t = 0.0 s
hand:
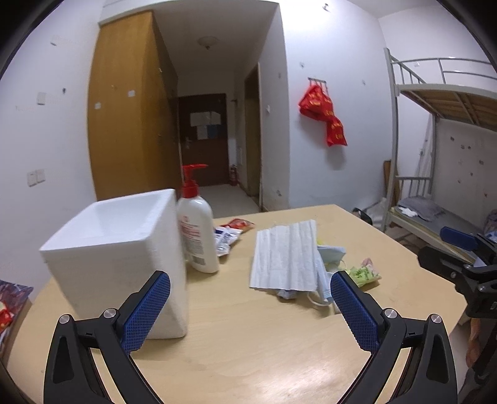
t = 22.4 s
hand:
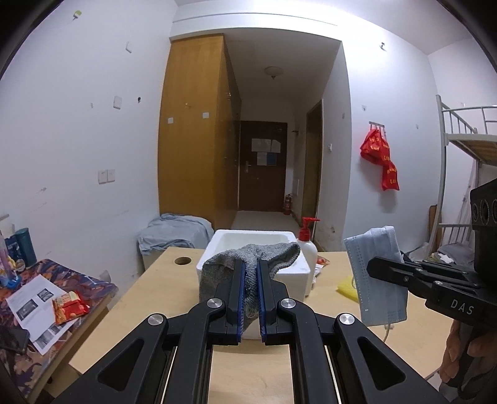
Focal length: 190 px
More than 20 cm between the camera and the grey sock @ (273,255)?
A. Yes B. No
B
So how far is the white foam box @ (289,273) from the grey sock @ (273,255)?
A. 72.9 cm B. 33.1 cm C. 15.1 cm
C
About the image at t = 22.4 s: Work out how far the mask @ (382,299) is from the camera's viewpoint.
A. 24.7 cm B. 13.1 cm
B
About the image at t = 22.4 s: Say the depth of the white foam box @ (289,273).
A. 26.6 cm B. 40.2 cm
A
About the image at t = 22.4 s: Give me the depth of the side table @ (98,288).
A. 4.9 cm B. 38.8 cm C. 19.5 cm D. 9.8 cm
B
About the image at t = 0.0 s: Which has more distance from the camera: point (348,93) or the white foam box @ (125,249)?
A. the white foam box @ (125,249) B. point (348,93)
B
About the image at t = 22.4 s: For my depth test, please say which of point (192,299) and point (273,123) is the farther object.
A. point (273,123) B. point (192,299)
A
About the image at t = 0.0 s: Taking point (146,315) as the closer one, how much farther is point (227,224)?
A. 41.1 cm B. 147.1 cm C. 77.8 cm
A
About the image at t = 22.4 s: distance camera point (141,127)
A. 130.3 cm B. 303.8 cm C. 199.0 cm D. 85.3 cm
A
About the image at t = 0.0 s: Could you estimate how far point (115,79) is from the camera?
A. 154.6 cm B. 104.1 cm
B
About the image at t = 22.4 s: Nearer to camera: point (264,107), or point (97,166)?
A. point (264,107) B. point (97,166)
B
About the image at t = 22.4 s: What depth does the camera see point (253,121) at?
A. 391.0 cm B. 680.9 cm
A
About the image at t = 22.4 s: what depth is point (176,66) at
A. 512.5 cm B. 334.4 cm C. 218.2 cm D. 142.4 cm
D
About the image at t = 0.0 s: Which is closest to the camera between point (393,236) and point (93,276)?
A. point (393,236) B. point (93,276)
B
